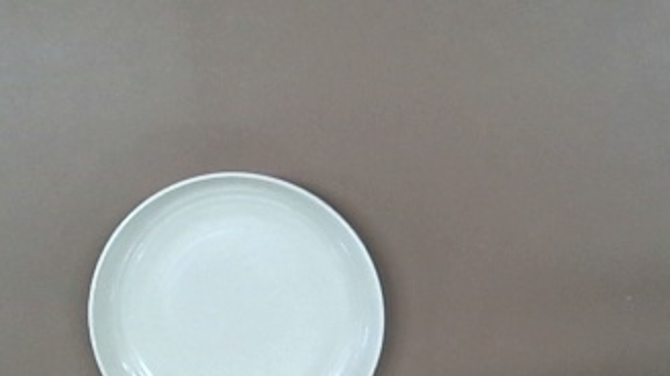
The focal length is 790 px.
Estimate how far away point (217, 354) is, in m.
0.557
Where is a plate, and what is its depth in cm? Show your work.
Location: (235, 297)
Opposite edges: (88, 316), (383, 316)
Span in the image = 383 - 88 = 295 px
True span ~ 20.0 cm
Distance from the camera = focal length * true span / span in the image = 790 * 20.0 / 295 = 53.6 cm
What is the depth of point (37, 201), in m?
0.548
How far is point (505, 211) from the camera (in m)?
0.542
